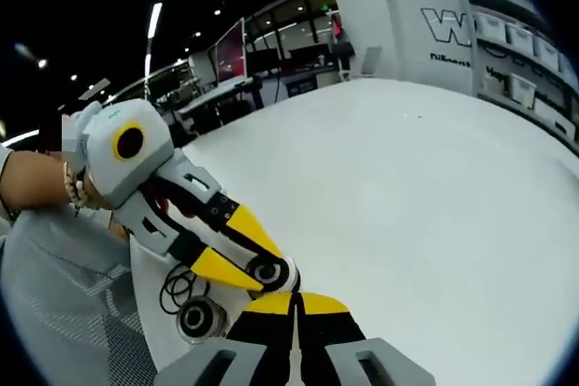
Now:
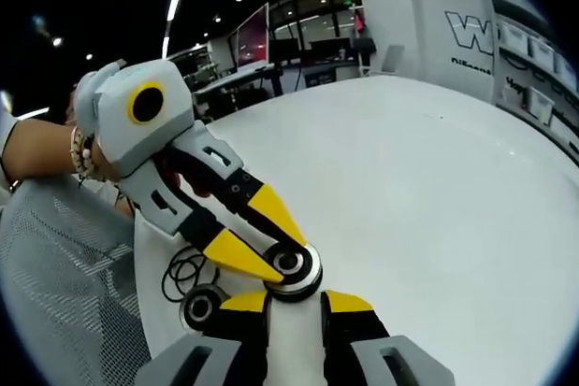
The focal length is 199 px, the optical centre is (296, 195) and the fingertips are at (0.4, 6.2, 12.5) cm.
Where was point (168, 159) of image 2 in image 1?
[154, 187]
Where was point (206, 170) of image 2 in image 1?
[188, 196]
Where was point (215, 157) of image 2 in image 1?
[195, 182]
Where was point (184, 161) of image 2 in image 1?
[168, 188]
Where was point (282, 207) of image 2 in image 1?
[258, 224]
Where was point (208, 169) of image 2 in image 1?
[189, 195]
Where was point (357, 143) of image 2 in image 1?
[334, 152]
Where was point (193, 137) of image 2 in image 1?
[174, 166]
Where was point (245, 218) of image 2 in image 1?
[227, 235]
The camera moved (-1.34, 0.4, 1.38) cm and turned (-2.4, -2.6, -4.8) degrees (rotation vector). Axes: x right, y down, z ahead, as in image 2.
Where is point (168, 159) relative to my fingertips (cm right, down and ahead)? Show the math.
Same point in image 1: (154, 187)
Lens distortion: too large to triangulate
Depth ≈ 13.5 cm
Right of the camera ≈ -10.3 cm
Down from the camera ≈ -2.9 cm
Offset = (right, down, depth) − fingertips = (-10.3, -2.9, 13.5) − (0.4, 6.2, 12.5) = (-10.7, -9.1, 1.0) cm
Between the fingers? no
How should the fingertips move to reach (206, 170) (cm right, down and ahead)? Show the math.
Same point in image 1: (188, 196)
Lens distortion: too large to triangulate
Depth ≈ 13.2 cm
Right of the camera ≈ -6.5 cm
Down from the camera ≈ -1.8 cm
Offset = (right, down, depth) − fingertips = (-6.5, -1.8, 13.2) − (0.4, 6.2, 12.5) = (-6.9, -8.0, 0.7) cm
Between the fingers? no
